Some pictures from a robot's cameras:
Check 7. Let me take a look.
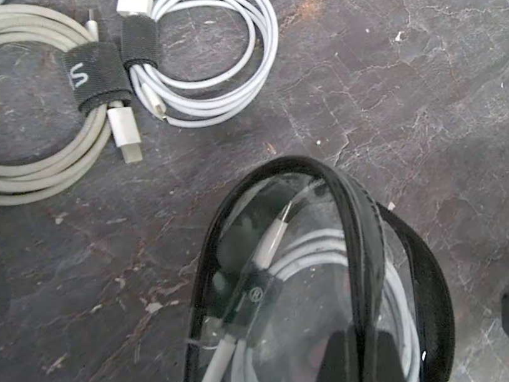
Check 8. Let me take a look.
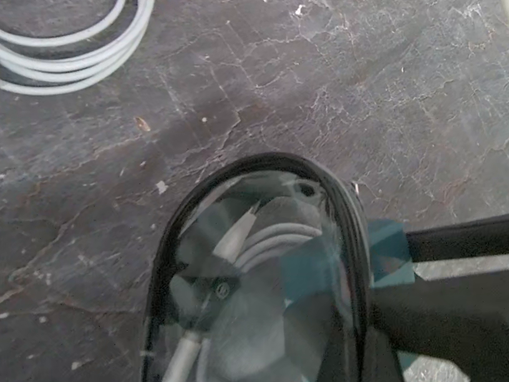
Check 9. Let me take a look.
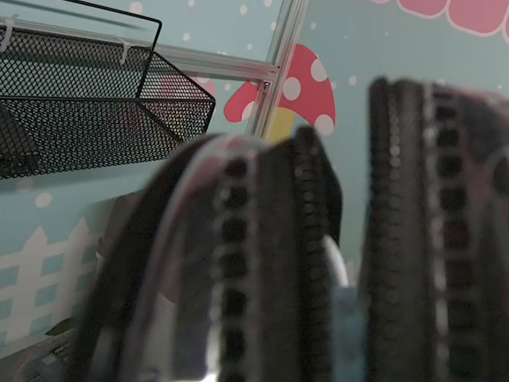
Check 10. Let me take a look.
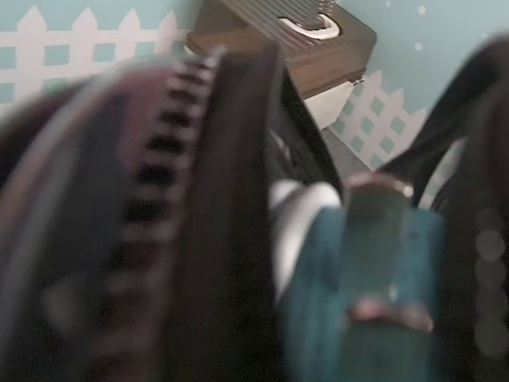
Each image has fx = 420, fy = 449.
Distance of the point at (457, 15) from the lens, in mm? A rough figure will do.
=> 654 millimeters.
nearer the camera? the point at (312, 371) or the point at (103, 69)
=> The point at (312, 371).
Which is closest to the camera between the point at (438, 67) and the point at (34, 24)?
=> The point at (34, 24).
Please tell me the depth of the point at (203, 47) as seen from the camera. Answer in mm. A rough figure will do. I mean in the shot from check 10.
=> 641 millimeters.
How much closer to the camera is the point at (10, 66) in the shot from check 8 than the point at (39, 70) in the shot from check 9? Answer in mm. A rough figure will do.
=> 409 millimeters.
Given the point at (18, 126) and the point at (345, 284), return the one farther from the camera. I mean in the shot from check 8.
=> The point at (18, 126).
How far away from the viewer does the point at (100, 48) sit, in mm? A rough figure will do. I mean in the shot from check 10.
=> 653 millimeters.
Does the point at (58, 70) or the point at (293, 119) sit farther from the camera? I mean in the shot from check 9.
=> The point at (293, 119).
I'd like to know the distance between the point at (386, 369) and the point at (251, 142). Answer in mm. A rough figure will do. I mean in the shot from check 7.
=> 136 millimeters.
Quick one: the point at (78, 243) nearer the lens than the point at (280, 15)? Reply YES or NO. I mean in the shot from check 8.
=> YES.
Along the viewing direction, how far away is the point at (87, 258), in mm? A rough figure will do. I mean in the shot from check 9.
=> 804 millimeters.
